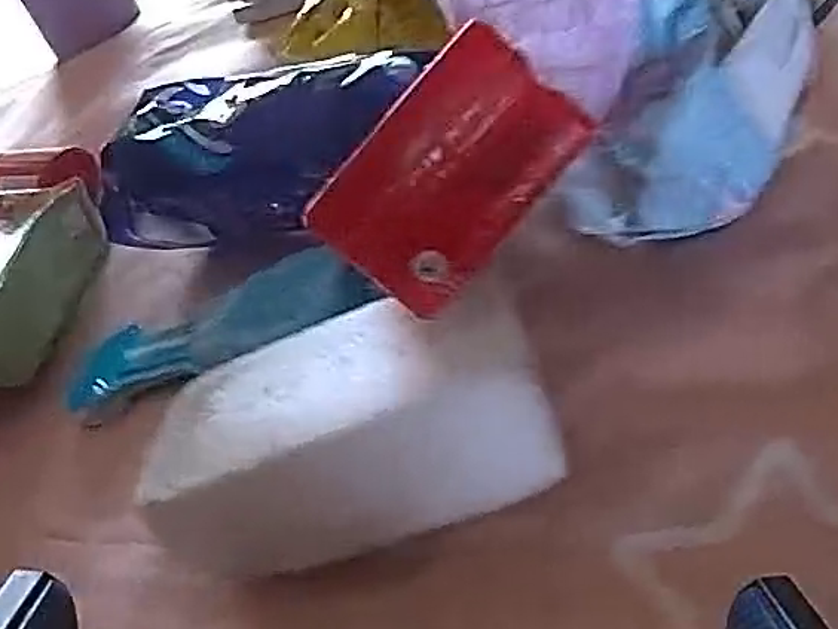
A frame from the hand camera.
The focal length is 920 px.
What is the true 3D distance from the blue wrapper at pixel x=222, y=161 to the white foam block at pixel x=370, y=428?
Answer:
roughly 12.0 centimeters
Grasp planning: width of the white foam block?
Answer:
4.7 centimeters
What's the grasp width for the red box at pixel x=477, y=140?
Answer:
About 3.0 centimeters across.
